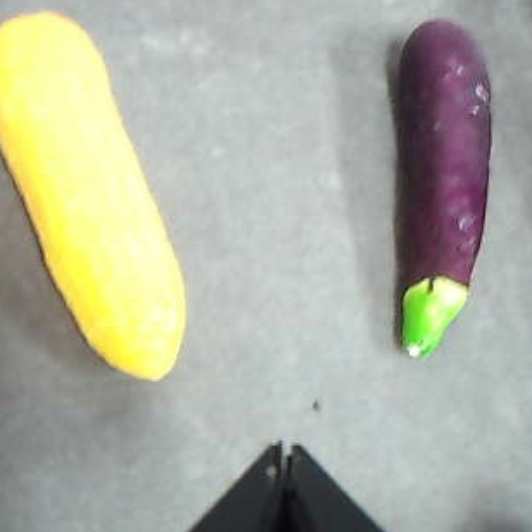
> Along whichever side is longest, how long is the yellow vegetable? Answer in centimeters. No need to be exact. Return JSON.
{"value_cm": 14}
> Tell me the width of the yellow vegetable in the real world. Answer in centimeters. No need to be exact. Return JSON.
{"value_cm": 4}
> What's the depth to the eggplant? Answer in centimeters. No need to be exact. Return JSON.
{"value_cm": 33}
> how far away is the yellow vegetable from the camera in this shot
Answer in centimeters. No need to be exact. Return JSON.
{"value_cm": 26}
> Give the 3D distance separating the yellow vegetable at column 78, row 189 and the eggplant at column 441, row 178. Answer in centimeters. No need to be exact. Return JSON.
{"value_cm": 15}
